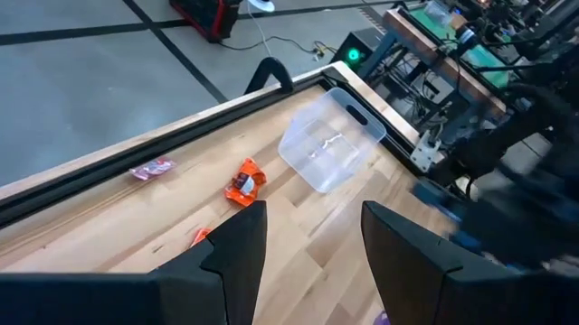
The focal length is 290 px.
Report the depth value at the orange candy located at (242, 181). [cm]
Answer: roughly 42.0 centimeters
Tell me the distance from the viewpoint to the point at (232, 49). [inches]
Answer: roughly 85.7 inches
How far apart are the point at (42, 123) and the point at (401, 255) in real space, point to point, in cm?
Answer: roughly 158.1 centimeters
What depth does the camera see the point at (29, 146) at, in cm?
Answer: roughly 114.2 centimeters
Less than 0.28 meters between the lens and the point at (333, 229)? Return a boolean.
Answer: false
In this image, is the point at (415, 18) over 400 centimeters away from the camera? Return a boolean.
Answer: false
